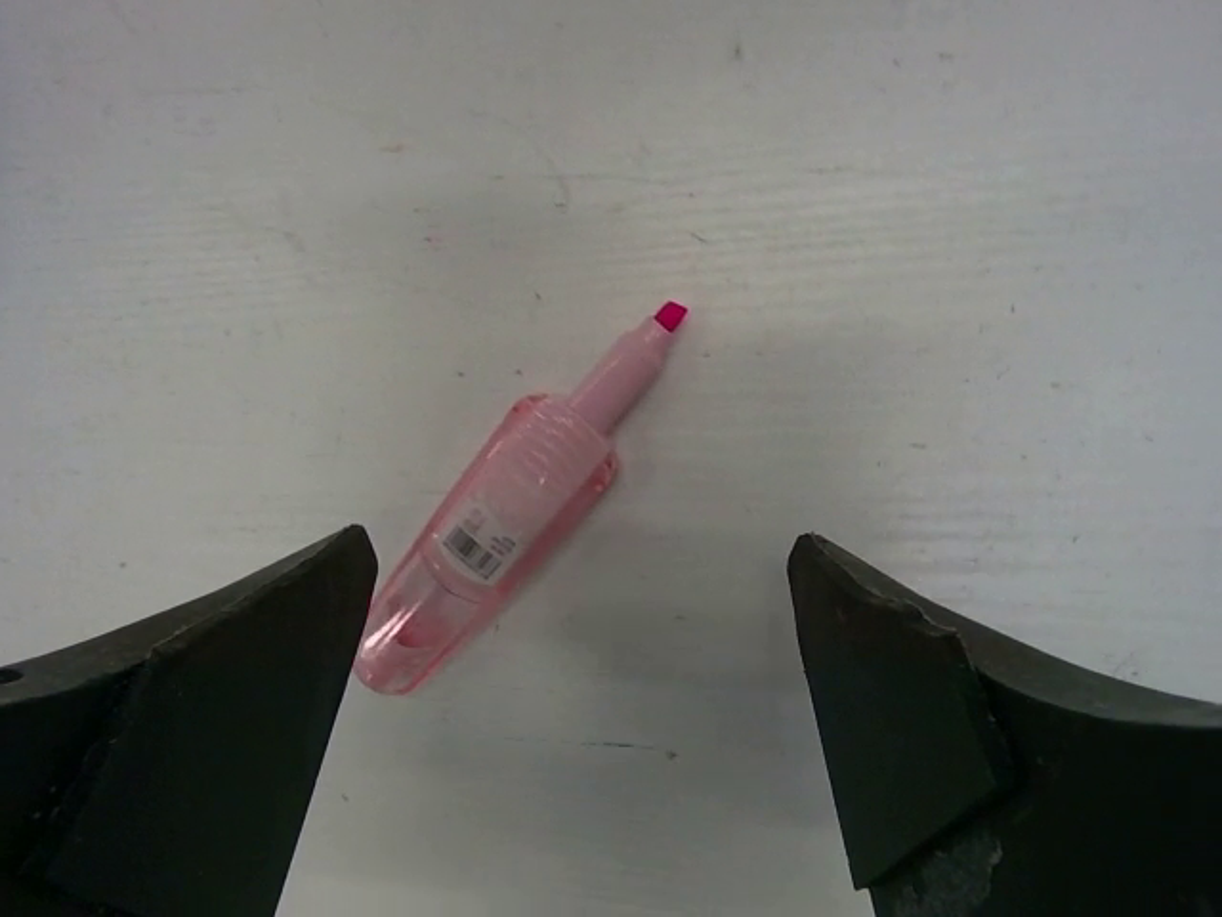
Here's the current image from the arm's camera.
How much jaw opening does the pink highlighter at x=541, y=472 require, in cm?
Close to 2.7 cm.
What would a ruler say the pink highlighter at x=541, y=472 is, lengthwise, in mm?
Around 116 mm long.
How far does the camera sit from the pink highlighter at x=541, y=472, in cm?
Roughly 16.3 cm.
